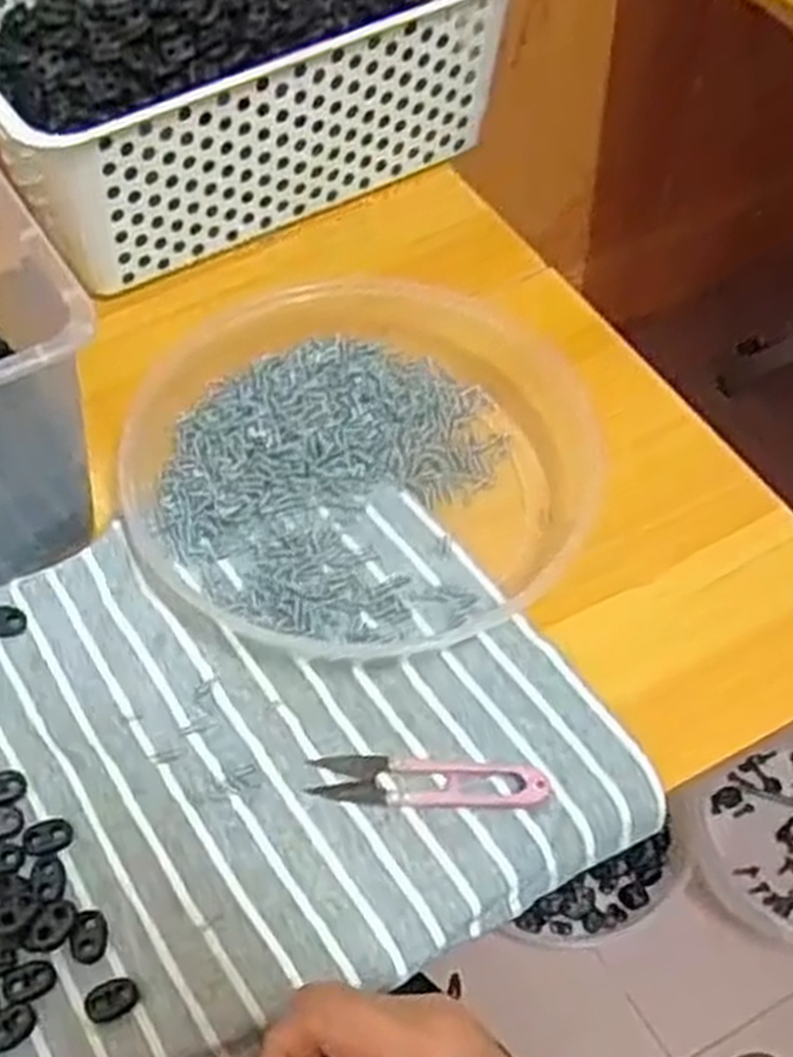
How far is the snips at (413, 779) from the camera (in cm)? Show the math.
Edges: (317, 776), (552, 793)
True size ≈ 10.2 cm
Apparent size = √((552 − 317)² + (793 − 776)²) = 236 px
Focal length ≈ 1100 px
Depth = focal length × true size / apparent size = 1100 × 10.2 / 236 = 47.5 cm
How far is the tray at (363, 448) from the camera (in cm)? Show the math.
Edges: (118, 470), (604, 470)
True size ≈ 24.5 cm
Apparent size = 604 − 118 = 486 px
Depth = focal length × true size / apparent size = 1100 × 24.5 / 486 = 55.5 cm
